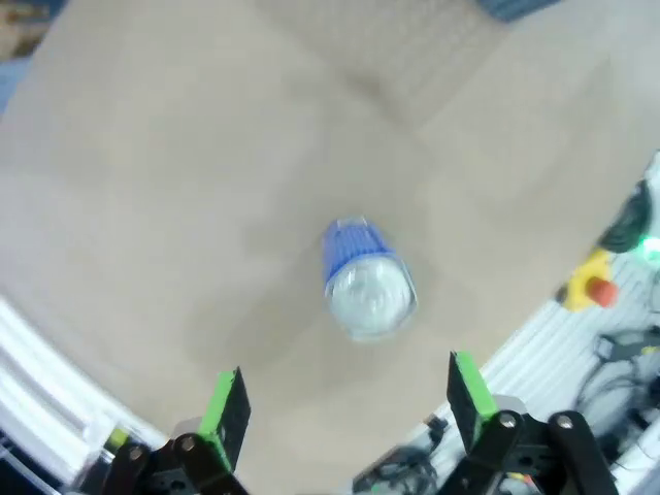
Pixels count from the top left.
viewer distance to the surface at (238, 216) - 32.0 centimeters
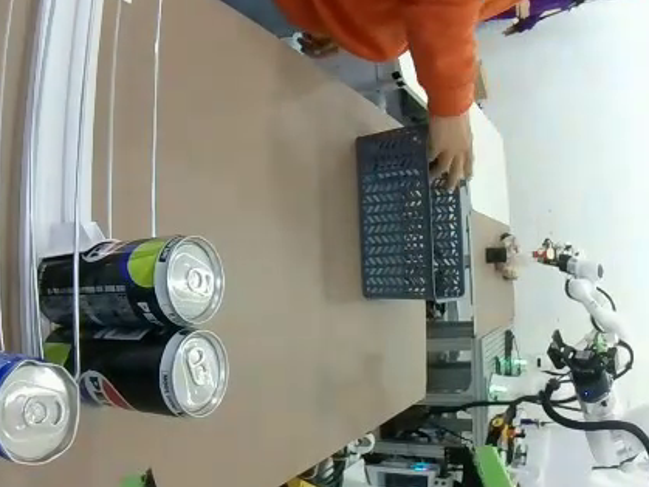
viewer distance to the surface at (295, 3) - 79.5 centimeters
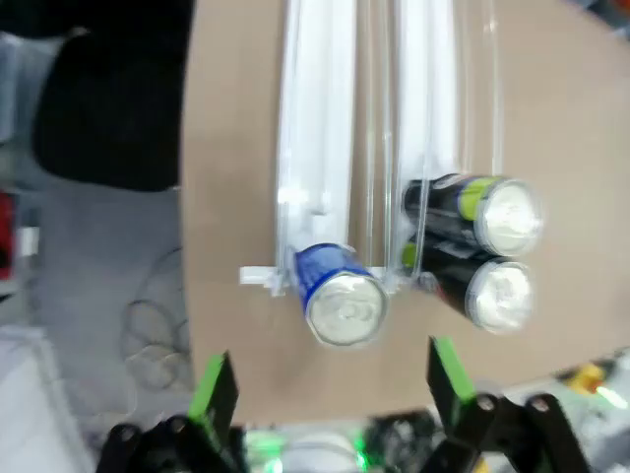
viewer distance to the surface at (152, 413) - 127.0 centimeters
